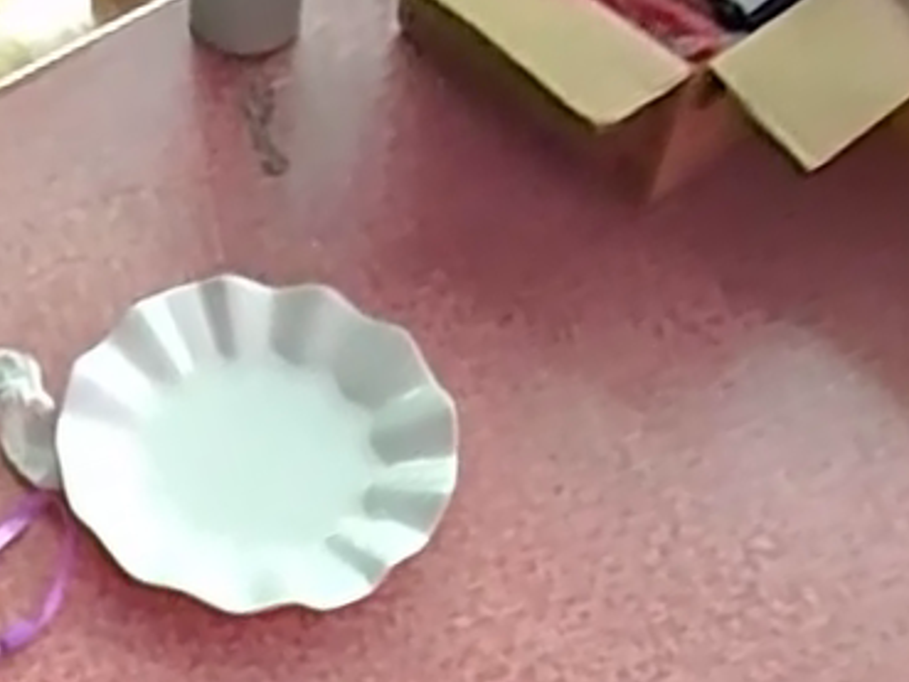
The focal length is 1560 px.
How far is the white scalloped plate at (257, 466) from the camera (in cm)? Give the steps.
Opposite edges: (56, 446), (458, 446)
Physical size ≈ 19.3 cm
Size in pixels = 458 - 56 = 402 px
Distance from the camera = focal length × physical size / size in pixels = 1560 × 19.3 / 402 = 74.9 cm
